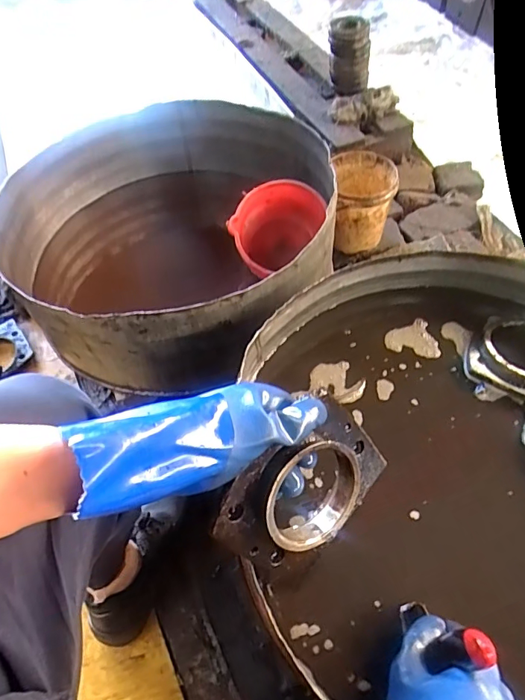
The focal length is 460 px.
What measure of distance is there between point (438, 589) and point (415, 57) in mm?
1922

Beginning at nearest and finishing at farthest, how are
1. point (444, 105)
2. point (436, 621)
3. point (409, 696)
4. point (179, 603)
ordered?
point (409, 696) → point (436, 621) → point (179, 603) → point (444, 105)

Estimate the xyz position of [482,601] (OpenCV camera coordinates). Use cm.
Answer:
(21.7, 24.8, 45.4)

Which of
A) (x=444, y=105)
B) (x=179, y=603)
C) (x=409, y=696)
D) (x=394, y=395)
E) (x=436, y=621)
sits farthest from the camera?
(x=444, y=105)

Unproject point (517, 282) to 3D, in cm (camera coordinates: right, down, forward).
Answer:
(36.5, -9.6, 65.6)

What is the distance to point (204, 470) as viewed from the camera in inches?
13.37

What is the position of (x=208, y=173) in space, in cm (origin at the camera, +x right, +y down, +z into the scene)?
(-12.1, -39.5, 102.9)

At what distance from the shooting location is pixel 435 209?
1.19 metres

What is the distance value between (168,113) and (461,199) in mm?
779

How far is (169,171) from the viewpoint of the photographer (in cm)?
100.9

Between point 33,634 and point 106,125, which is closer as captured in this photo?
point 33,634

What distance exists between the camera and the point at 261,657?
0.69 metres

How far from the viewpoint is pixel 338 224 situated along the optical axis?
1010 millimetres

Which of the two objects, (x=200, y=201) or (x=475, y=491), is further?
(x=200, y=201)

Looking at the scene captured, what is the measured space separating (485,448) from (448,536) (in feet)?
0.40

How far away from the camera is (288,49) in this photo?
5.093ft

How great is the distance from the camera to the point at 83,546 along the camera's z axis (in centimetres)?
41.2

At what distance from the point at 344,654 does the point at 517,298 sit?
0.52 m

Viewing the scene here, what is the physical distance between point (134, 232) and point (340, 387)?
70.5 centimetres

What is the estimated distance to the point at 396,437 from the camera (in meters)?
0.55

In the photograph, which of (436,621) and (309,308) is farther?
(309,308)

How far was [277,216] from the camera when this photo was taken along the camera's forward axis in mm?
880

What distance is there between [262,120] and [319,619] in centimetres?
84.0
